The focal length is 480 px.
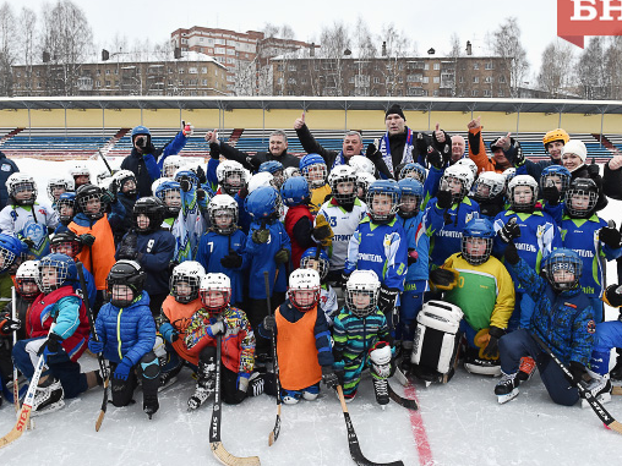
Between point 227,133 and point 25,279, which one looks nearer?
point 25,279

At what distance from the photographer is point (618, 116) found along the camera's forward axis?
82.1 feet

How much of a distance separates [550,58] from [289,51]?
81.7ft

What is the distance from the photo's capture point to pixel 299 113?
2460 centimetres

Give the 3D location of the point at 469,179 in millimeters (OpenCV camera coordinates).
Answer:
(1574, -535, 4748)

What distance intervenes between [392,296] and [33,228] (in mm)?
3622

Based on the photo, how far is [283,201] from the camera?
14.9 ft

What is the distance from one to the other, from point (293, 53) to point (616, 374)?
4462cm

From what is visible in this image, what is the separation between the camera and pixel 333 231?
4483 millimetres

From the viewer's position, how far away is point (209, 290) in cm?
373

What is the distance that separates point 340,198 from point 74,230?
256cm

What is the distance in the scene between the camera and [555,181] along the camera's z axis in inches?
175

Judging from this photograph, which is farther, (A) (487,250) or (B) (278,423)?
(A) (487,250)

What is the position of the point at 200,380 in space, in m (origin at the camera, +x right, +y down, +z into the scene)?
(-0.89, 1.19, 3.83)

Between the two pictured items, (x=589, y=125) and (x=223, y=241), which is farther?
(x=589, y=125)

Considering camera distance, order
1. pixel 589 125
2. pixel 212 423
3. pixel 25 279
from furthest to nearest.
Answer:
pixel 589 125 → pixel 25 279 → pixel 212 423

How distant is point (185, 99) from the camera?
76.2ft

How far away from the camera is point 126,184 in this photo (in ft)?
16.6

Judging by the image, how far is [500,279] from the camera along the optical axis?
4.18 metres

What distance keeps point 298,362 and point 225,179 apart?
82.8 inches

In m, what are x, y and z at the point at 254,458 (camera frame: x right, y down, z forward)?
(-0.36, 1.44, 3.05)

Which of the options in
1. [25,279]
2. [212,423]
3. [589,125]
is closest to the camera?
[212,423]

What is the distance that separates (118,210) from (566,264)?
13.8ft
